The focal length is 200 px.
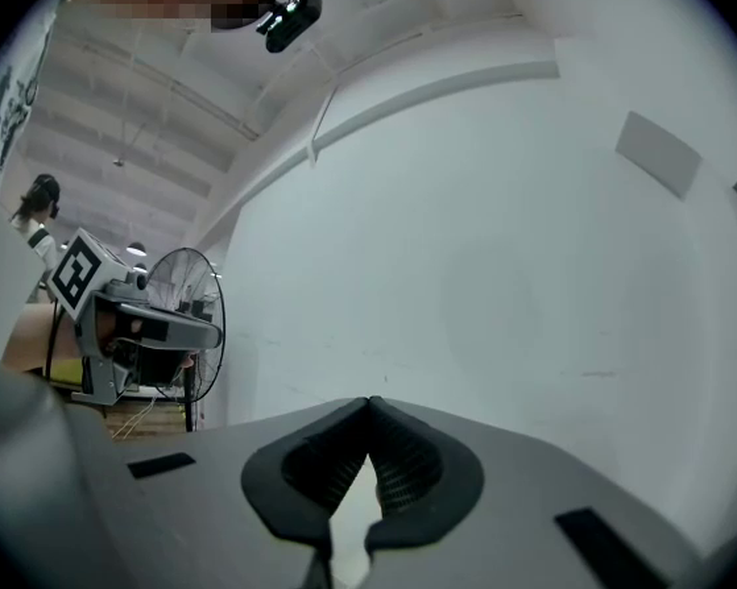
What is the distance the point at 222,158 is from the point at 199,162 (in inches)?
16.63

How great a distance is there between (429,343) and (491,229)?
1.086 feet

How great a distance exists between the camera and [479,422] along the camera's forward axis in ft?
1.18

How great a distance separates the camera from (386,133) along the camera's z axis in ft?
2.57

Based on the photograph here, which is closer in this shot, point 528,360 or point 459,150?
point 528,360

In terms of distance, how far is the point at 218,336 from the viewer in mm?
180

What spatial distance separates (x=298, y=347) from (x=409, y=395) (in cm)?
45.4

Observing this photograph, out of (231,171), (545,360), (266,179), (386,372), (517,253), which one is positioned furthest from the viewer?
(231,171)

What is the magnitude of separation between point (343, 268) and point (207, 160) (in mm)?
3926

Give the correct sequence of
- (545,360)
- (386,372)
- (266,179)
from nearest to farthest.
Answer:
(545,360), (386,372), (266,179)

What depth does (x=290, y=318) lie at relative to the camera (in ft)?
2.59

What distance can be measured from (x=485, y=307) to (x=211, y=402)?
1.77m

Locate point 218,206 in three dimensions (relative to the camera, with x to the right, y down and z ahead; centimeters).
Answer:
(-211.9, -125.4, 229.9)

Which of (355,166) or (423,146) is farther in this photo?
(355,166)

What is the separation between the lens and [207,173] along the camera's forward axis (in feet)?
9.24

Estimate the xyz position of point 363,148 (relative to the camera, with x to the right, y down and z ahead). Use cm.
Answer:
(-2.5, -71.0, 84.4)

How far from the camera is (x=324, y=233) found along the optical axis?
806 mm

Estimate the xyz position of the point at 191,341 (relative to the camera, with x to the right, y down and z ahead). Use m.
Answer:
(-0.173, 0.046, 0.155)

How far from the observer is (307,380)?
65.5 cm

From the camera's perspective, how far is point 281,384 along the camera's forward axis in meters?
0.73

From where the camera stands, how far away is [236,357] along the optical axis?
1.00m

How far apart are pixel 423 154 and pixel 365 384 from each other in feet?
2.62

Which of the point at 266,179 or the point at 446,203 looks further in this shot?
the point at 266,179
